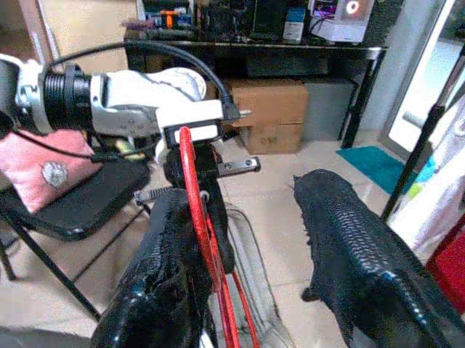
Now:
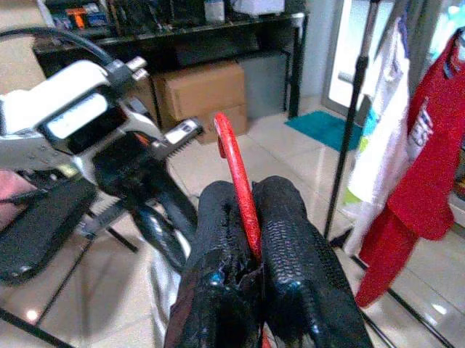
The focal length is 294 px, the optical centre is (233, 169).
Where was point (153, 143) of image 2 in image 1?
moved
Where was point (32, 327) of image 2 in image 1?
[68, 282]
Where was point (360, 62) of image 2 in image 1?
[435, 111]
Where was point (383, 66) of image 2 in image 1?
[456, 119]
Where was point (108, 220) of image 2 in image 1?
moved
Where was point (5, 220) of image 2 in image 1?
[70, 184]
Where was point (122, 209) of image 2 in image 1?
moved
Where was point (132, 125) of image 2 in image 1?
moved
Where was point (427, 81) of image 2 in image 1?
out of view
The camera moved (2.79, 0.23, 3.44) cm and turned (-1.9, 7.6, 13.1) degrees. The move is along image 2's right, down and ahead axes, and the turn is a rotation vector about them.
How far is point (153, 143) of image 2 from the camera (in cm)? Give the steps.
Match in image 1: it moved, so can't triangulate
Estimated depth ≈ 21.6 cm
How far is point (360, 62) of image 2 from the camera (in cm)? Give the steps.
Match in image 1: (435, 111)
Lens distortion: small
Without the rotation = (435, 111) rotated by (1.9, -7.6, -13.1) degrees = (366, 68)
Disparity in x = 366 − 360 = 6 px, too small to triangulate
Estimated depth ≈ 71.4 cm
